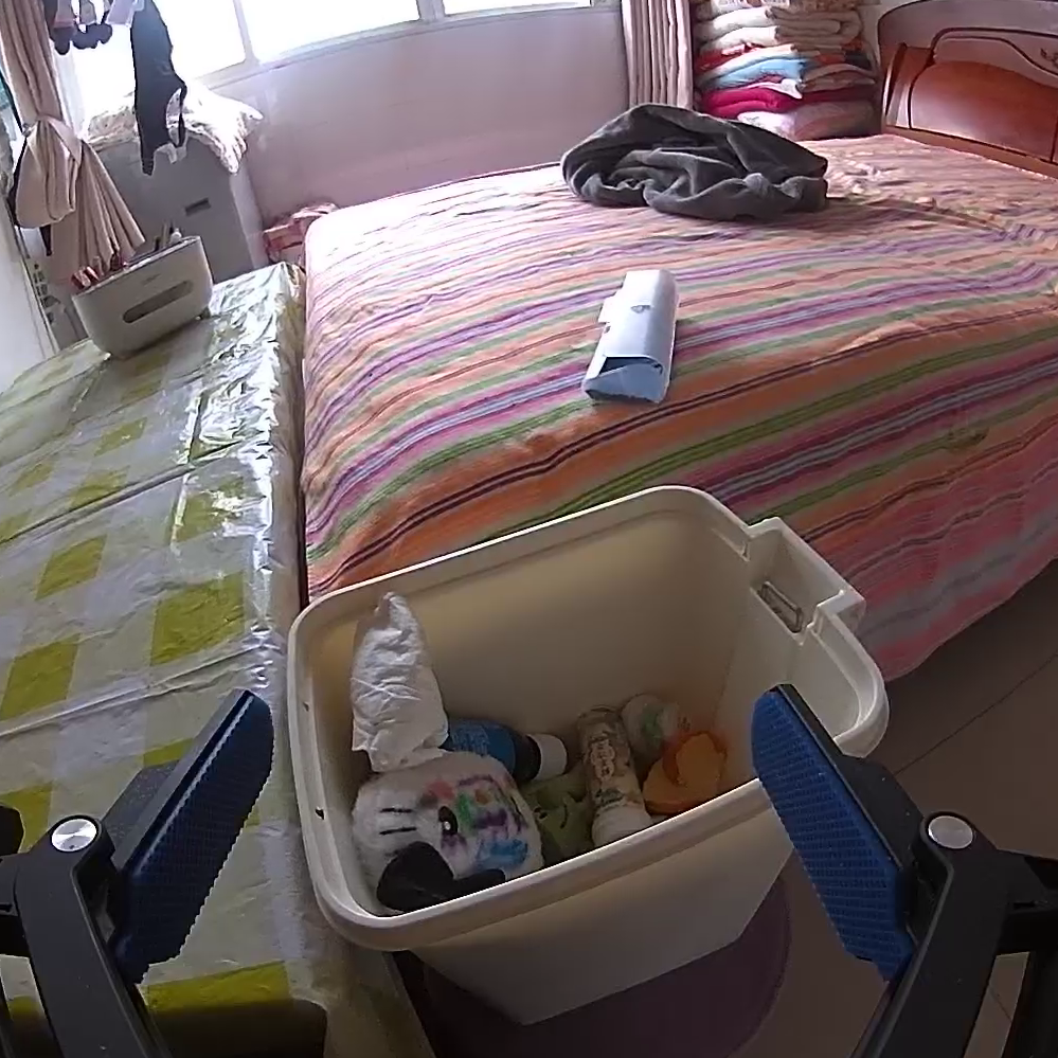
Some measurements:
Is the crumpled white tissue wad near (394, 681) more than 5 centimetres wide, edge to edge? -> No.
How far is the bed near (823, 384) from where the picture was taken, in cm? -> 41.2 centimetres from the camera.
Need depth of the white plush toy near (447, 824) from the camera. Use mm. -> Roughly 234 millimetres from the viewpoint.
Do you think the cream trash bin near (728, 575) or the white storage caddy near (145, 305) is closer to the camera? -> That would be the cream trash bin.
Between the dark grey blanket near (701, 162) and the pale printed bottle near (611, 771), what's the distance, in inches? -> Somewhere around 31.9 inches.
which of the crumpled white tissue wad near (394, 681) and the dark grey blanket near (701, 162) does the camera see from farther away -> Looks like the dark grey blanket.
